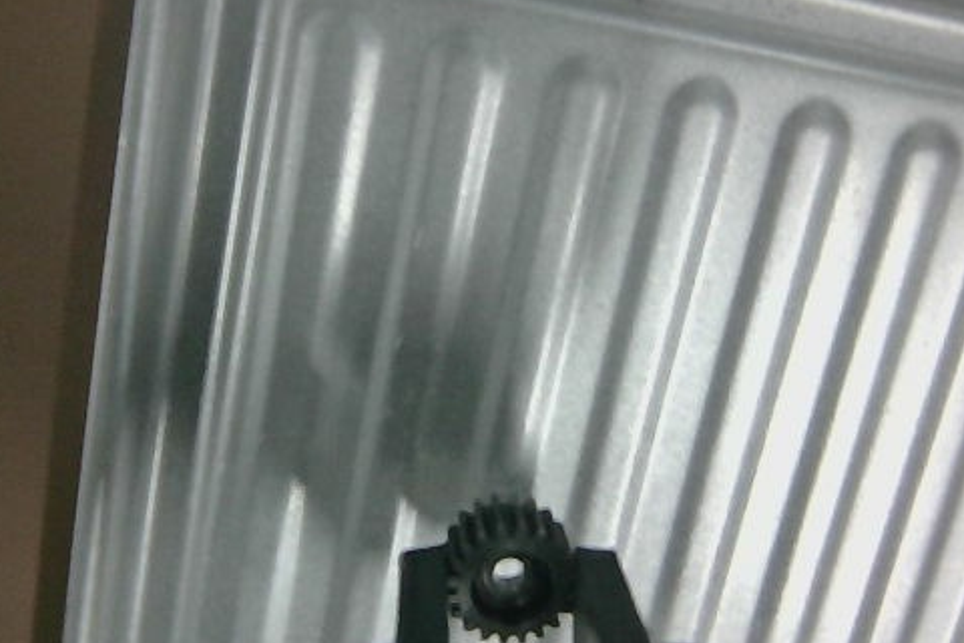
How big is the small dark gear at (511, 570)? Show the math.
Physical span ≈ 2.1 cm
Endpoints: (511, 503), (511, 635)
Span in the image = 635 − 503 = 132 px
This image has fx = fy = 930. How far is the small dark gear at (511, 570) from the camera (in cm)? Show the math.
Distance = focal length × physical span ÷ span in the image = 930 × 2.1 ÷ 132 = 14.8 cm
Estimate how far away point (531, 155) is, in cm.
15.8
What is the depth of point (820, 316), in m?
0.168
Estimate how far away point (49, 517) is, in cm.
16.7
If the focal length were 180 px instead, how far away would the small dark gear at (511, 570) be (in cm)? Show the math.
Distance = focal length × physical span ÷ span in the image = 180 × 2.1 ÷ 132 = 2.9 cm
